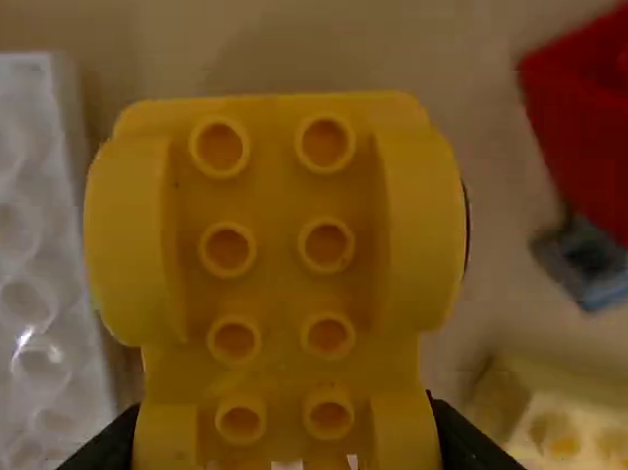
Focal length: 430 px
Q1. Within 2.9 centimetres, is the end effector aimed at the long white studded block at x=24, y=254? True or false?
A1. False

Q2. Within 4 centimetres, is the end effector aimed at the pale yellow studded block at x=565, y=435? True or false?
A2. False

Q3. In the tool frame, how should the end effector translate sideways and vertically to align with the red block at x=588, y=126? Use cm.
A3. 5.4 centimetres to the right, 6.2 centimetres up

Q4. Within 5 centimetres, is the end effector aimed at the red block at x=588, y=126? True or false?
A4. False

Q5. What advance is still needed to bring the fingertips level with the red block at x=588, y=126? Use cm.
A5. 1.2 centimetres

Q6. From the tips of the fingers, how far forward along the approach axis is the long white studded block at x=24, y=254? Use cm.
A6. 1.6 centimetres

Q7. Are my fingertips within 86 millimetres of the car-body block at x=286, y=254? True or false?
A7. True

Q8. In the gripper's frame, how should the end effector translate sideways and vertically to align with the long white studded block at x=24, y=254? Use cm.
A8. 5.8 centimetres to the left, 3.4 centimetres up

